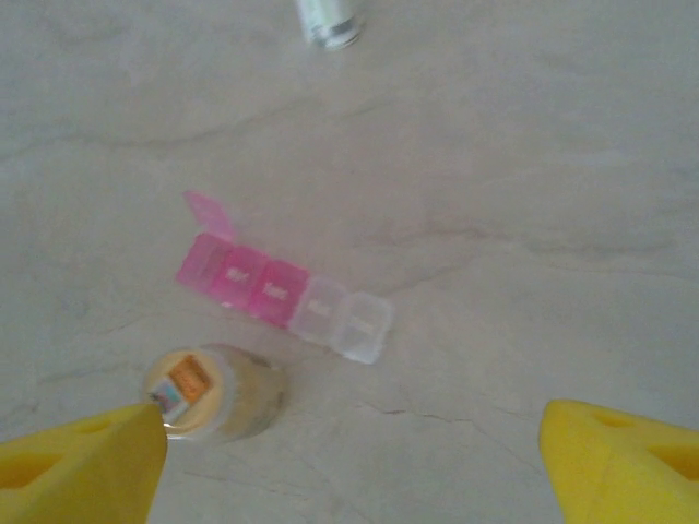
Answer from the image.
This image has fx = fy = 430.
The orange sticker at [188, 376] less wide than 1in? yes
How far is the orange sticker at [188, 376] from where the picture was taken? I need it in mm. 188mm
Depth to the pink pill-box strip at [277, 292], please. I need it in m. 0.272m
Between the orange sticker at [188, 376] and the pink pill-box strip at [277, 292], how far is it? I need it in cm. 9.3cm
